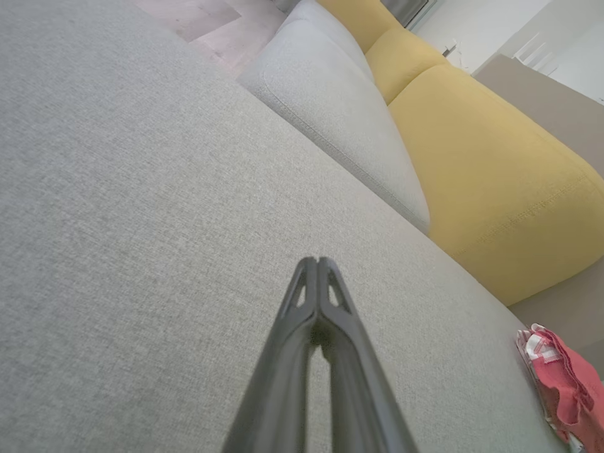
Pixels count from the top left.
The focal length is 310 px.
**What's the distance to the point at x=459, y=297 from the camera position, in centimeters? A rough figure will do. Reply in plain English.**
The point at x=459, y=297 appears at a camera distance of 42 cm.

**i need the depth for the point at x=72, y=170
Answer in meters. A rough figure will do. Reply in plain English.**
From the viewpoint of this photo, the point at x=72, y=170 is 0.18 m away.

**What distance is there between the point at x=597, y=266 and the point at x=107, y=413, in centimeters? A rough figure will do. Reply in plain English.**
The distance from the point at x=597, y=266 to the point at x=107, y=413 is 104 cm.

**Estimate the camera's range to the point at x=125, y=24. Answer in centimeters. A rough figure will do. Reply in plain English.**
From the lens, the point at x=125, y=24 is about 32 cm away.

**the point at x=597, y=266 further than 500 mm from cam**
yes

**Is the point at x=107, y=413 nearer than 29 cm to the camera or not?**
yes

